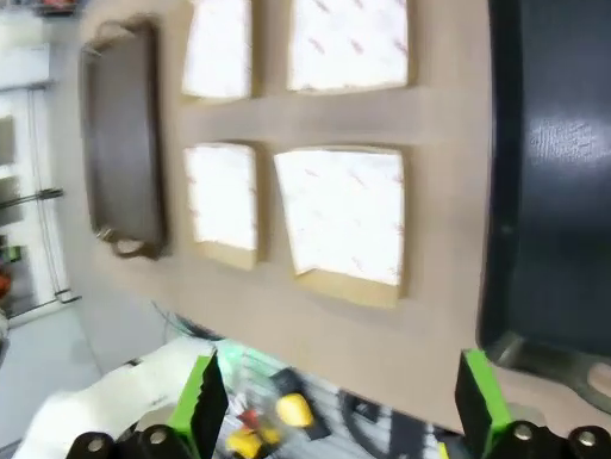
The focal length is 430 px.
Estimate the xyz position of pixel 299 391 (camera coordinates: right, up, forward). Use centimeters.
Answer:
(-1.3, -29.7, 75.7)

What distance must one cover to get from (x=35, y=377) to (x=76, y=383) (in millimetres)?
467

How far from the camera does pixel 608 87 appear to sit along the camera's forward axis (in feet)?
0.800

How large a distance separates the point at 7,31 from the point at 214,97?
380.0cm

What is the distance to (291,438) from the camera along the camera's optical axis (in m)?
0.808

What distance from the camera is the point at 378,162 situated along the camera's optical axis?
1.273 feet

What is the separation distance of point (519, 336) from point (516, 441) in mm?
271

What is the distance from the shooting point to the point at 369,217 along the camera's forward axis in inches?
16.19

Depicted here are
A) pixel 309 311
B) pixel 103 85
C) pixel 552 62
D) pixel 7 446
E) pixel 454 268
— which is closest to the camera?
pixel 552 62

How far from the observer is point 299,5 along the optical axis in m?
0.407

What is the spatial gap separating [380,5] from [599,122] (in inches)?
8.40

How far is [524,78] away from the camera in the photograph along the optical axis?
28.4 cm

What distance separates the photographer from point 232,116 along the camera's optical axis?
0.508 m

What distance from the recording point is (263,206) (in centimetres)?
50.5

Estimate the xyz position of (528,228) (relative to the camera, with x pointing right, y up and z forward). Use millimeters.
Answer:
(174, 2, 309)

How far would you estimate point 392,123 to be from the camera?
375 millimetres

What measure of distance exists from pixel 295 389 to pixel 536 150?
619mm

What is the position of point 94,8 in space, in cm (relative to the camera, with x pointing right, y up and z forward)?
(-42.8, 44.2, 72.0)

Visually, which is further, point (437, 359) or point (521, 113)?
point (437, 359)

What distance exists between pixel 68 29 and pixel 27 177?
1351mm

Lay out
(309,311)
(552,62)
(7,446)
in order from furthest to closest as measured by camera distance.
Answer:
(7,446) → (309,311) → (552,62)

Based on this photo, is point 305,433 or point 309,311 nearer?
point 309,311

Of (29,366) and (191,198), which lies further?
(29,366)
